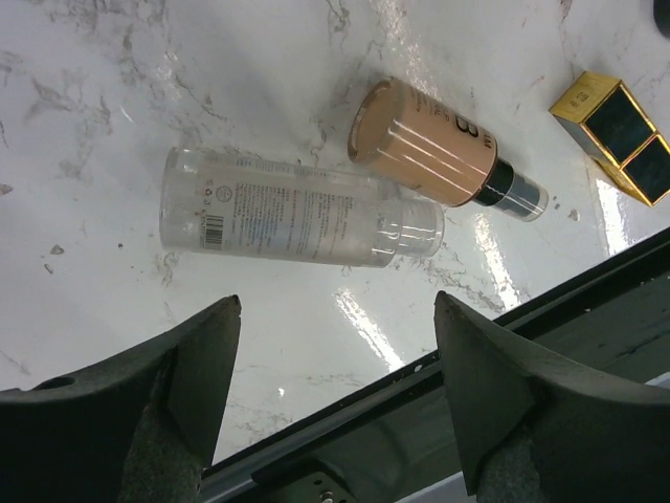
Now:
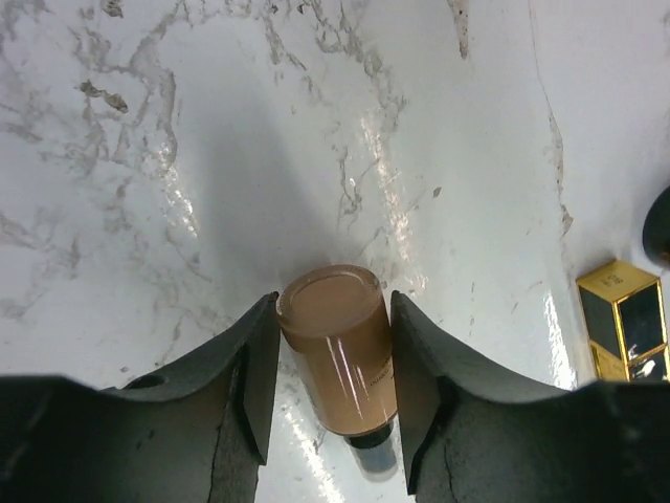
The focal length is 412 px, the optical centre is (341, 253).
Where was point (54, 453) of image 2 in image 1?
on the gripper
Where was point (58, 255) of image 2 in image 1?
[92, 114]
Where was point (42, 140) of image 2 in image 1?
[44, 0]
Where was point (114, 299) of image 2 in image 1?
[149, 148]
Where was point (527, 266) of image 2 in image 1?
[525, 62]
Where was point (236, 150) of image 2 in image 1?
out of view
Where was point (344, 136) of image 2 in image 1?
out of view
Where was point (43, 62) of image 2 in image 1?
out of view
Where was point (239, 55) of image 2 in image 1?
out of view
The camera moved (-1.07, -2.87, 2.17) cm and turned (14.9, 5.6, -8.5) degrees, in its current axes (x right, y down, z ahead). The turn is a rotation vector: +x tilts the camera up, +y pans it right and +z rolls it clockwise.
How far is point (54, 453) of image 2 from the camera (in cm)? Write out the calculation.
Match in image 1: it moves with the camera, so can't triangulate
Depth by eye ≈ 3.7 cm
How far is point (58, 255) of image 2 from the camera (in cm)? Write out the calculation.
Match in image 1: (92, 114)
Lens distortion: small
With the camera's turn undone = (92, 114) rotated by (-14.9, -5.6, 8.5) degrees = (68, 183)
Disparity in y = 183 − 255 = -72 px
Pixels from centre = 183 − 253 = -70 px
Depth = (focal length × move down − pixels from centre × move ahead) ÷ disparity = (412 × (-2.87) − (-70) × 2.17) ÷ (-72) = (-1182.44 − (-151.9)) ÷ (-72) = -1030.54 ÷ (-72) = 14.3 cm
